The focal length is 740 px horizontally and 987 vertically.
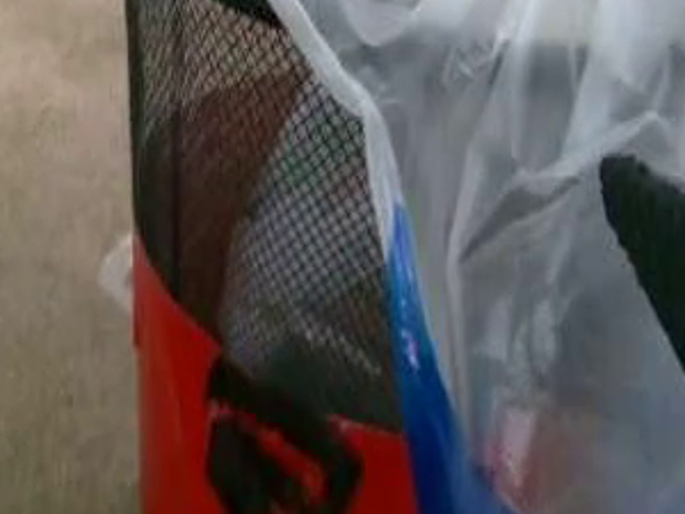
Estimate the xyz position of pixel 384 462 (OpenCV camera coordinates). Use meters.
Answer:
(0.012, 0.049, 0.252)

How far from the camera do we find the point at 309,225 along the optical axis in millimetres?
227

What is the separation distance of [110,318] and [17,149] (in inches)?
7.39

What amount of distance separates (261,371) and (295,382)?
0.042ft

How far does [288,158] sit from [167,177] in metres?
0.06

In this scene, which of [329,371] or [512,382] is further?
[329,371]

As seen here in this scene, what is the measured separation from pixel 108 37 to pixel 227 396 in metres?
0.56

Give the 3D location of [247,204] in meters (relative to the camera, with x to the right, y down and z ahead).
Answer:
(-0.031, -0.013, 0.236)

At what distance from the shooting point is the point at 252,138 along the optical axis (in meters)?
0.23

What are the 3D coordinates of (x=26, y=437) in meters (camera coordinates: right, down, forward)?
(-0.182, 0.079, 0.411)

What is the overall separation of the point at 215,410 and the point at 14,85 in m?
0.49

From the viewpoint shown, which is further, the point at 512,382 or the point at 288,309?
the point at 288,309

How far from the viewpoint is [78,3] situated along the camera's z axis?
78.8 cm

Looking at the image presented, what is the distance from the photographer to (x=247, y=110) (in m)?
0.22

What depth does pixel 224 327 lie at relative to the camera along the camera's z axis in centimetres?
25.9

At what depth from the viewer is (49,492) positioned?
39.1 centimetres

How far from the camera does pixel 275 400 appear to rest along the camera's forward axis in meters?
0.26

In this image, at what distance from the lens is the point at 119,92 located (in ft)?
2.23

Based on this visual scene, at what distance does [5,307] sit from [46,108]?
213 mm

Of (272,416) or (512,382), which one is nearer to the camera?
(512,382)

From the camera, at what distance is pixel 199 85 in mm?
228
